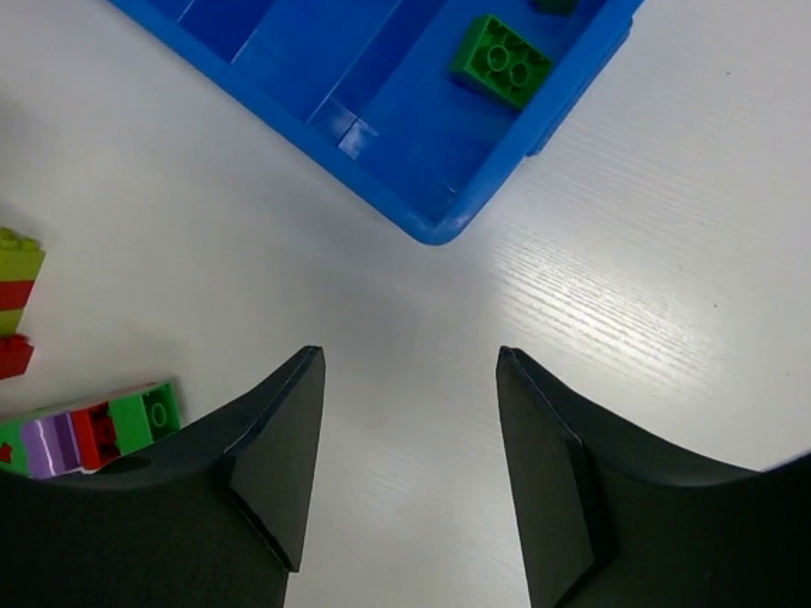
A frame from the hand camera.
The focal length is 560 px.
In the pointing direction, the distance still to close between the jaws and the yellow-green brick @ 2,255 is 13.5 centimeters.
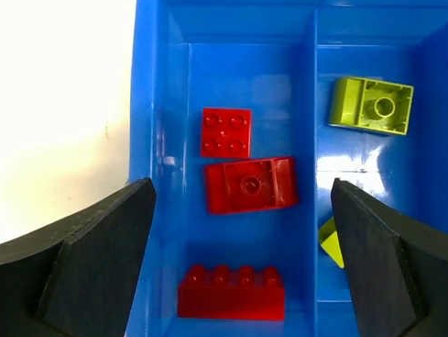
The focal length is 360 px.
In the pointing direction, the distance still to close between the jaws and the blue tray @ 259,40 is 13.0 centimeters.
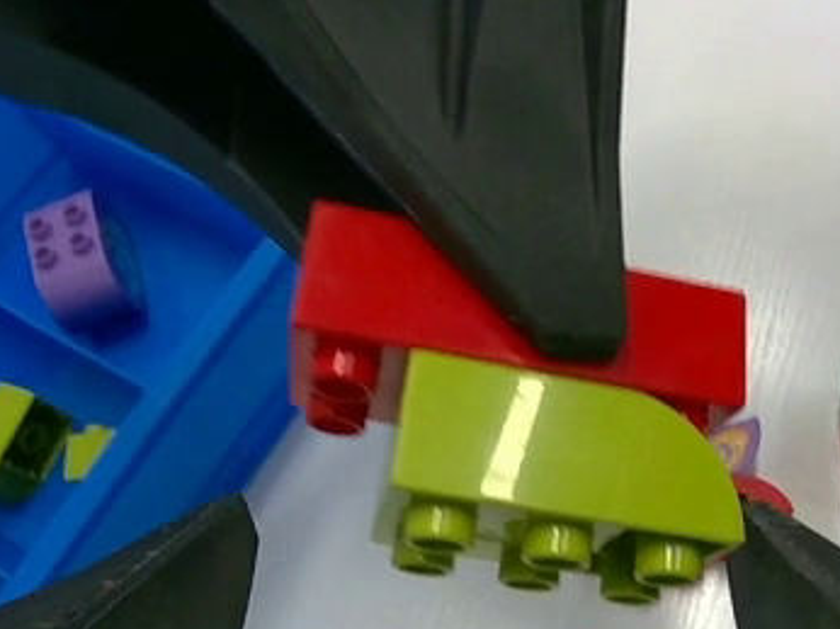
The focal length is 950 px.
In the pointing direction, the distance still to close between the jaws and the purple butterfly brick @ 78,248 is 22.8 centimeters.
